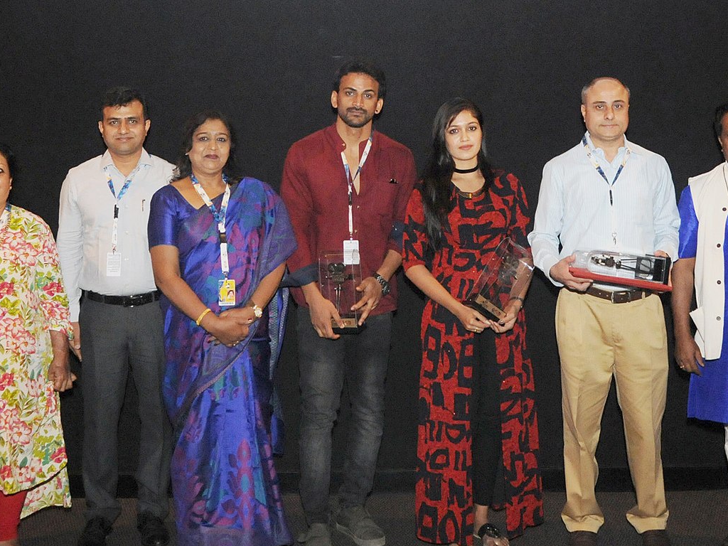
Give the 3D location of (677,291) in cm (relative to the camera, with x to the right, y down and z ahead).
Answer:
(127, 8, 361)

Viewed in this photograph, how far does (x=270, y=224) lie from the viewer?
125 inches

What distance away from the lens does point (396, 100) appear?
415cm

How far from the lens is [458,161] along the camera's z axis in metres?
3.38

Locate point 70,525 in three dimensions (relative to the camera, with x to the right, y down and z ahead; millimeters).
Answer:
(-1324, 1143, 3791)

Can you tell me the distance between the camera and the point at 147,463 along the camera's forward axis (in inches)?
140

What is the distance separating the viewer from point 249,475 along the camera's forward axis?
3061 millimetres

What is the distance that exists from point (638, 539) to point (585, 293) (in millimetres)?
1091

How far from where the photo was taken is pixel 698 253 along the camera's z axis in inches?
140

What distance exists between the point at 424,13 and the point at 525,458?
6.95ft

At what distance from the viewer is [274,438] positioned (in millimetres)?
3278

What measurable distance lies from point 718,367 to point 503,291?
3.12 ft

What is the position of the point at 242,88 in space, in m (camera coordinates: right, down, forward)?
(-0.58, -0.89, 4.10)

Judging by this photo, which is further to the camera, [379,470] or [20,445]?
[379,470]

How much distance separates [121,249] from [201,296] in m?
0.59

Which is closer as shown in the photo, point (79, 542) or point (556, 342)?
point (79, 542)

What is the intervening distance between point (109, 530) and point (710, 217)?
2769 mm

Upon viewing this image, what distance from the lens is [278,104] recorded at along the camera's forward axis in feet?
13.5

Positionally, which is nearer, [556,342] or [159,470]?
[159,470]

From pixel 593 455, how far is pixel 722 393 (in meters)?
0.55

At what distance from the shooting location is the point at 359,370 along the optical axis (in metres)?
3.50
